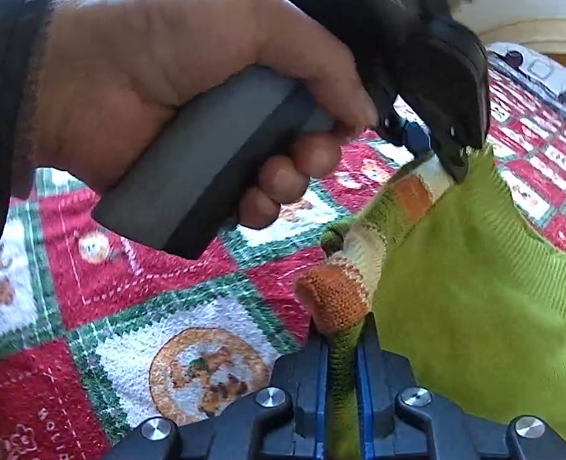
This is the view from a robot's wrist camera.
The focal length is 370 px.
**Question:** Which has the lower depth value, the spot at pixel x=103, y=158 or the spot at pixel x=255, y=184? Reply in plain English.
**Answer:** Weighing the spot at pixel x=103, y=158 against the spot at pixel x=255, y=184 for camera distance, the nearer is the spot at pixel x=103, y=158.

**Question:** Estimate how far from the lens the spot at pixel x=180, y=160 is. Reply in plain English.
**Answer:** Seen from the camera, the spot at pixel x=180, y=160 lies at a depth of 13.2 cm.

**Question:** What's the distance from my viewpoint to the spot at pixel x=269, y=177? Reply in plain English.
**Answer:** In this image, the depth of the spot at pixel x=269, y=177 is roughly 13.6 cm.

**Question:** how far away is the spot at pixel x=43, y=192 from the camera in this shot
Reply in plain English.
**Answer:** The spot at pixel x=43, y=192 appears at a camera distance of 21.3 cm.

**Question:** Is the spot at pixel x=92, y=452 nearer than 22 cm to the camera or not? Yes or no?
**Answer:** yes

